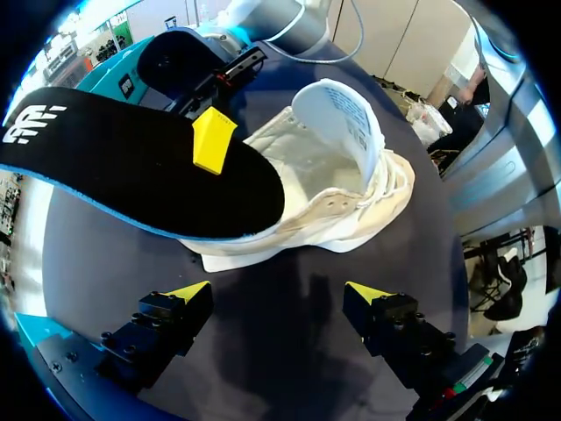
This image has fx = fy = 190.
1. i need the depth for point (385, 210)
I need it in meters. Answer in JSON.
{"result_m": 0.172}
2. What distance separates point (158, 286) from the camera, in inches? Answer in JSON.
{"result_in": 7.1}
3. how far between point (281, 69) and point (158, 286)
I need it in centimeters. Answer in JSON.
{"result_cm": 49.6}
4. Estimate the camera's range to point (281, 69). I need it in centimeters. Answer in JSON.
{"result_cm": 35.0}
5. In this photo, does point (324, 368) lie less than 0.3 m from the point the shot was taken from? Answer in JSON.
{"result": true}
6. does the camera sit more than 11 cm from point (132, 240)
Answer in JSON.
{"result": true}
